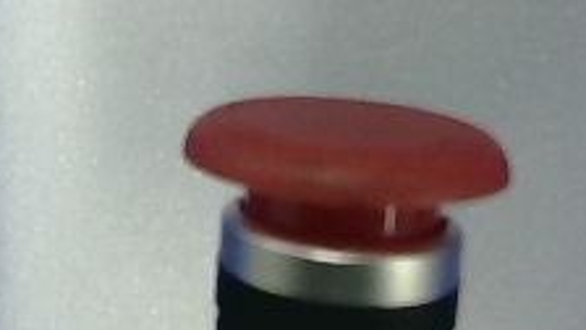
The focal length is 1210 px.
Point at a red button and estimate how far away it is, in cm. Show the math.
Location: (336, 171)
Edges: (187, 156), (499, 191)
Size in the image = sqrt((499 - 187)**2 + (191 - 156)**2) = 314 px
Physical size ~ 4.0 cm
Distance = focal length * physical size / size in the image = 1210 * 4.0 / 314 = 15.4 cm
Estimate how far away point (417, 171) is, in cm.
14.7
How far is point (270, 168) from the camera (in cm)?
14.9
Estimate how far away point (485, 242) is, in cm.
25.5
